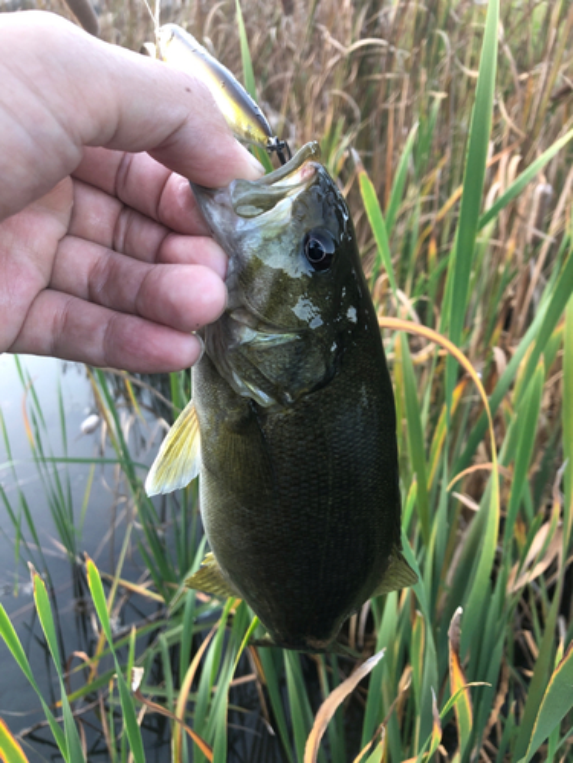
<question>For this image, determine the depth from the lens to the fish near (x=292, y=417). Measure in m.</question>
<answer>0.344 m</answer>
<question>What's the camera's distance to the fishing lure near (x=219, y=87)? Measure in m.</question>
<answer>0.329 m</answer>
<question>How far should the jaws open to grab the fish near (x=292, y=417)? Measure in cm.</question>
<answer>9.1 cm</answer>
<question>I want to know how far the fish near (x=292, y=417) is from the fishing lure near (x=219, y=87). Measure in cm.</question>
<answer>13.5 cm</answer>
